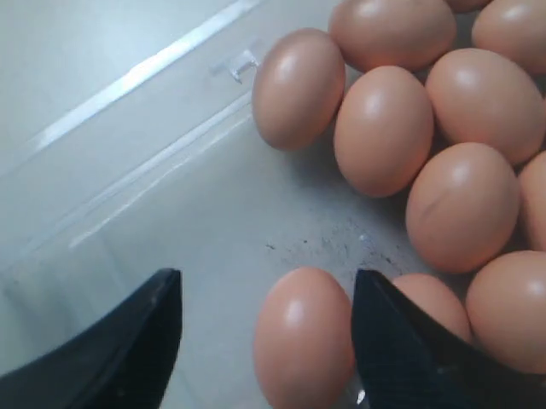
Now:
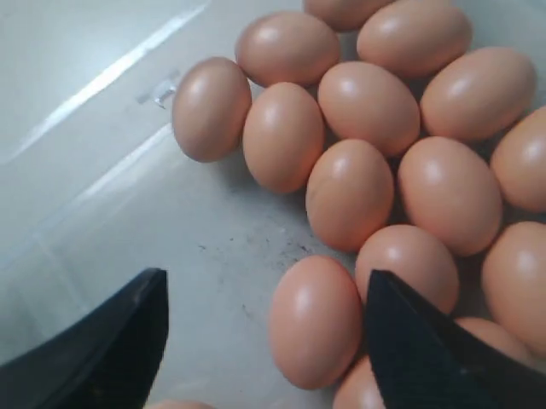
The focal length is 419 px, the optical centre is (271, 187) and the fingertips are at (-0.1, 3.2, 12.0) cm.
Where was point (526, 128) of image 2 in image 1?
out of view
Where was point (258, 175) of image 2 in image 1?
[349, 172]
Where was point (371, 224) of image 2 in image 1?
[493, 247]
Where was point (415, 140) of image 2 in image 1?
[540, 149]
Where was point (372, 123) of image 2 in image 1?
[493, 124]
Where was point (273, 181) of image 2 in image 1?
[368, 182]
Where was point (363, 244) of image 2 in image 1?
[479, 269]
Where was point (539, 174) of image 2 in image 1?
out of view
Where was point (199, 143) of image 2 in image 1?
[283, 127]
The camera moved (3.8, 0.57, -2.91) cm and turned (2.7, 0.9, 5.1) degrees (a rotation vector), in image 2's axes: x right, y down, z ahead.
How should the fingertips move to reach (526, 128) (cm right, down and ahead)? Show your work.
Same point in image 1: out of view, so can't triangulate
Estimated depth ≈ 19.0 cm
Right of the camera ≈ 11.4 cm
Down from the camera ≈ -2.6 cm
Offset = (right, down, depth) - fingertips = (11.4, -2.6, 19.0) - (-0.1, 3.2, 12.0) = (11.5, -5.8, 7.0) cm
Would closing now pinch that exact spot? no
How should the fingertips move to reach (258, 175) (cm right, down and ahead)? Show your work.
Same point in image 1: (349, 172)
Lens distortion: small
With the camera's turn undone = (349, 172) rotated by (-2.7, -0.9, -5.1) degrees = (341, 185)
Disparity in x = 341 - 258 = 83 px
Pixels from centre = 341 - 271 = 70 px
Depth = (focal length * move right - pixels from centre * move ahead) / disparity = (419 * 3.8 - 70 * (-2.91)) / 83 = (1592.2 - (-203.7)) / 83 = 1795.9 / 83 = 21.6 cm
Right of the camera = (x - centre x) * depth / focal length = (258 - 271) * 21.6 / 419 = -0.7 cm
Down from the camera = (y - centre y) * depth / focal length = (175 - 187) * 21.6 / 419 = -0.6 cm
Offset = (right, down, depth) - fingertips = (-0.7, -0.6, 21.6) - (-0.1, 3.2, 12.0) = (-0.6, -3.8, 9.6) cm
Would closing now pinch that exact spot? no
